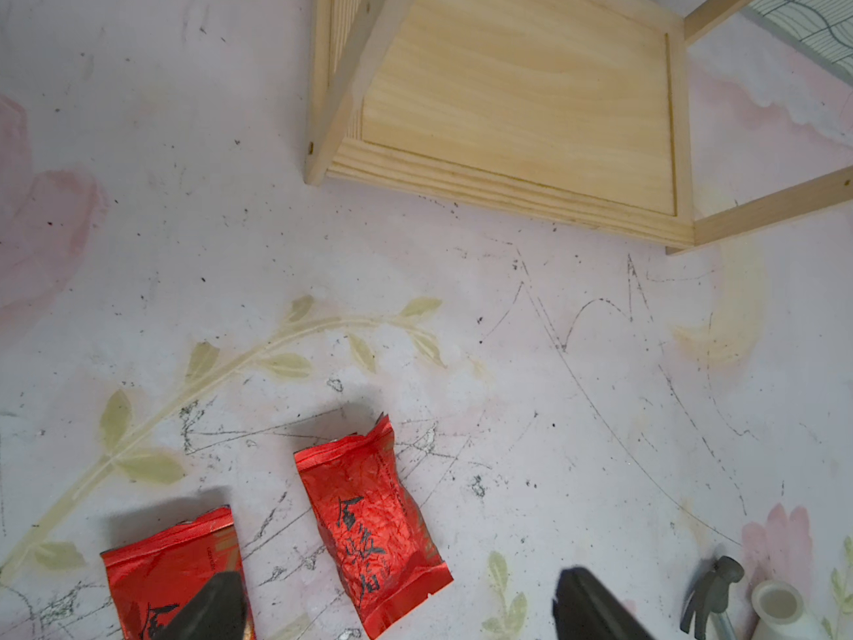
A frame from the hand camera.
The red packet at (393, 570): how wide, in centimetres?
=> Roughly 4.9 cm
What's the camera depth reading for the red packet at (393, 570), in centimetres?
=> Roughly 22.7 cm
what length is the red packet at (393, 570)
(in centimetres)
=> Roughly 9.3 cm
